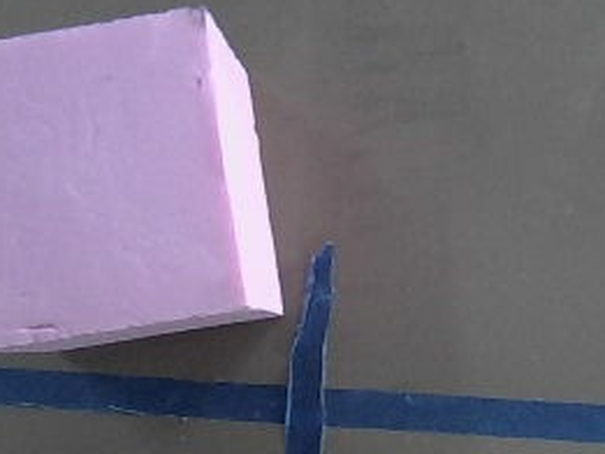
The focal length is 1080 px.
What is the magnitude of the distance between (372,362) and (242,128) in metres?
0.067

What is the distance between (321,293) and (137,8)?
0.286 feet

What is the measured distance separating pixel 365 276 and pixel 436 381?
0.032 meters

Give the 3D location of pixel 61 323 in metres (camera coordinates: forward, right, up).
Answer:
(0.221, -0.049, -0.020)

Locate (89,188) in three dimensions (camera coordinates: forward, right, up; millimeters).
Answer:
(224, -43, 7)

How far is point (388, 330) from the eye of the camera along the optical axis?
273 millimetres

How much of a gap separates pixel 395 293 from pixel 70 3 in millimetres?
112

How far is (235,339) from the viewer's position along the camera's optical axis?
27.6 cm

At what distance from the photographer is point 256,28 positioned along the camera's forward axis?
0.285 metres

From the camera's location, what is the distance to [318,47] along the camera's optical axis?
28.3 centimetres

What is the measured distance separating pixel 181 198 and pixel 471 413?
0.097m

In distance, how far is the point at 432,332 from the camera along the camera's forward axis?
271mm

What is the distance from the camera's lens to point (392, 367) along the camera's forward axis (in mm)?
271

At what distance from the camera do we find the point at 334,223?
0.277 meters

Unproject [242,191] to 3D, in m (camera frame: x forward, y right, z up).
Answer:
(0.236, -0.013, 0.008)

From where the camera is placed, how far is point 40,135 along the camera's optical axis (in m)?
0.226

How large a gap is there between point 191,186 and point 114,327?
0.033 m

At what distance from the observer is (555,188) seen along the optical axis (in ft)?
0.896
